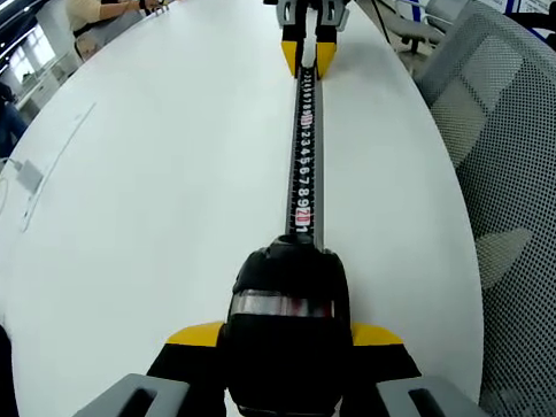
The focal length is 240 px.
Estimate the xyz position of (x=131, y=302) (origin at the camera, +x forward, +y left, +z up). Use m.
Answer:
(0.163, 0.122, -0.077)

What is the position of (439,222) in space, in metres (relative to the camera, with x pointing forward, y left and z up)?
(0.164, -0.129, -0.011)

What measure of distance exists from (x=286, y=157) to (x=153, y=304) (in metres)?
0.167

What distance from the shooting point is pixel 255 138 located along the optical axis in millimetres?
231

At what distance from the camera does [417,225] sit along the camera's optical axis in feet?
0.545

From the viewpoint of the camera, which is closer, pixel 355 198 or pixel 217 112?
pixel 355 198

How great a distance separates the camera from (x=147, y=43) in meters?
0.546

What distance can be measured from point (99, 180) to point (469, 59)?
47.6cm

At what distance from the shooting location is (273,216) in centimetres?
18.5

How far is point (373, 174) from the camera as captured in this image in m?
0.194

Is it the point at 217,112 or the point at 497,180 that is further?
the point at 217,112

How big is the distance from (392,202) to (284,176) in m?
0.092

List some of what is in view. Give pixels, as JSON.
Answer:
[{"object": "mesh chair", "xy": [550, 197]}, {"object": "black tape measure case", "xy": [287, 324]}]

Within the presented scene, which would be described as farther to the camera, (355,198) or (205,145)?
(205,145)

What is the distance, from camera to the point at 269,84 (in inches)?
11.01

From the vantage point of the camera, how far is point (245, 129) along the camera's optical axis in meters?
0.240

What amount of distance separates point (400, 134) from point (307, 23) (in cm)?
36.3

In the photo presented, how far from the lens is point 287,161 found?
0.211m
